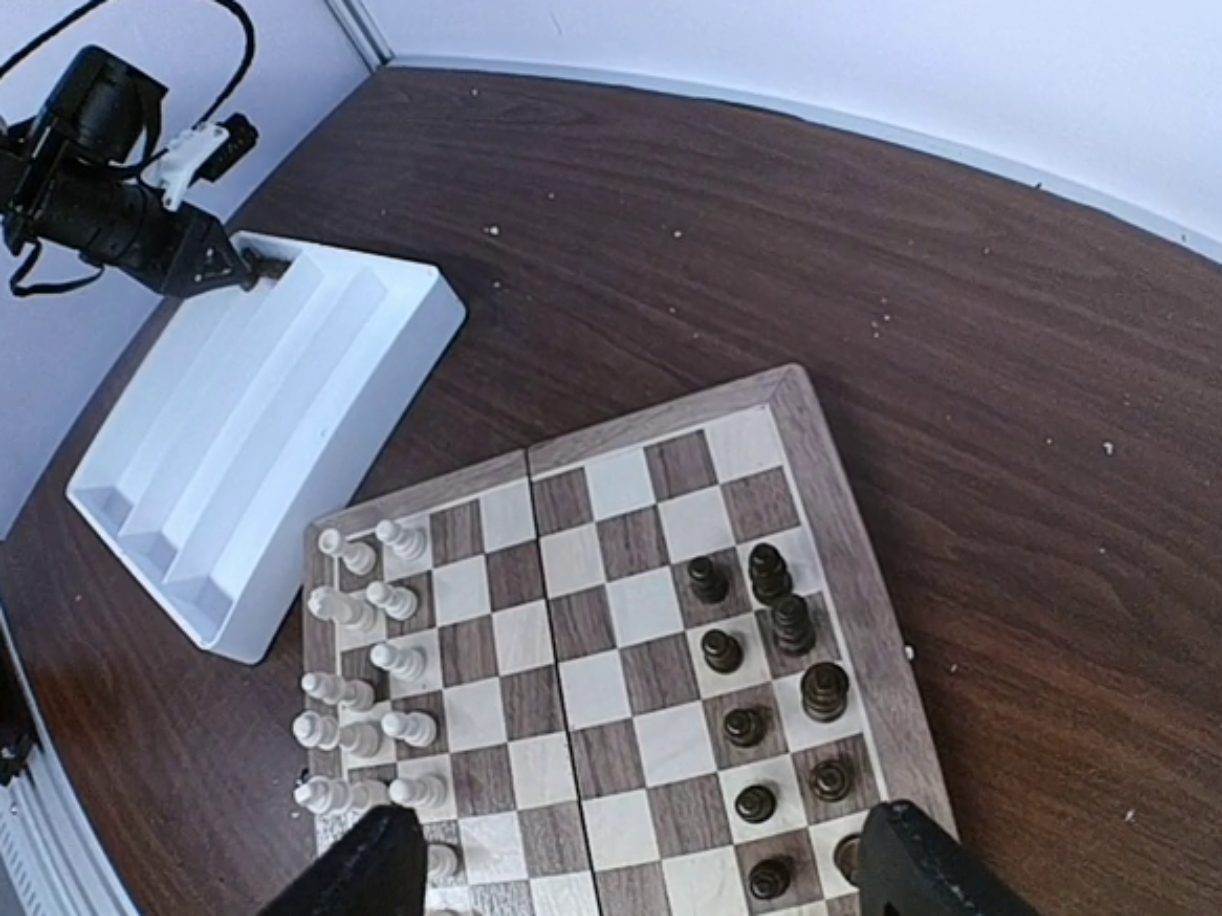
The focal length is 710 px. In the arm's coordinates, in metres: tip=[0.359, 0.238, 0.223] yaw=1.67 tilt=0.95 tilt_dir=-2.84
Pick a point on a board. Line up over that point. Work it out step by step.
Board: at (585, 757)
Going straight down, the gripper lands at: (771, 835)
Error right in the image ≈ -0.075 m
Error up in the image ≈ 0.035 m
Image right, in the arm's axes = (cos(yaw), sin(yaw)) = (cos(1.67), sin(1.67)) = (-0.099, 0.995)
Image up, in the arm's axes = (-sin(yaw), cos(yaw)) = (-0.995, -0.099)
Move = error right × image right + error up × image up = -0.075 × (-0.099, 0.995) + 0.035 × (-0.995, -0.099) = (-0.027, -0.078) m
Target = tip + move = (0.359, 0.238) + (-0.027, -0.078) = (0.332, 0.160) m
Distance to move = √((-0.027)² + (-0.078)²) = 0.083 m
Lined up before moving (within 0.02 m)? 0.083 ≥ 0.02, so no
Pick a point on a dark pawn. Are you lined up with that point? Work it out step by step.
Dark pawn: at (822, 682)
Going straight down, the gripper lands at: (771, 835)
Error right in the image ≈ 0.025 m
Error up in the image ≈ 0.056 m
Image right, in the arm's axes = (cos(yaw), sin(yaw)) = (cos(1.67), sin(1.67)) = (-0.099, 0.995)
Image up, in the arm's axes = (-sin(yaw), cos(yaw)) = (-0.995, -0.099)
Move = error right × image right + error up × image up = 0.025 × (-0.099, 0.995) + 0.056 × (-0.995, -0.099) = (-0.058, 0.019) m
Target = tip + move = (0.359, 0.238) + (-0.058, 0.019) = (0.301, 0.257) m
Distance to move = √((-0.058)² + 0.019²) = 0.061 m
Lined up (within 0.02 m)? 0.061 ≥ 0.02, so no
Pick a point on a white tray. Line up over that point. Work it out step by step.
White tray: at (265, 401)
Going straight down, the gripper lands at: (771, 835)
Error right in the image ≈ -0.300 m
Error up in the image ≈ 0.253 m
Image right, in the arm's axes = (cos(yaw), sin(yaw)) = (cos(1.67), sin(1.67)) = (-0.099, 0.995)
Image up, in the arm's axes = (-sin(yaw), cos(yaw)) = (-0.995, -0.099)
Move = error right × image right + error up × image up = -0.300 × (-0.099, 0.995) + 0.253 × (-0.995, -0.099) = (-0.222, -0.324) m
Target = tip + move = (0.359, 0.238) + (-0.222, -0.324) = (0.137, -0.086) m
Distance to move = √((-0.222)² + (-0.324)²) = 0.393 m
Lined up before moving (within 0.02 m)? 0.393 ≥ 0.02, so no
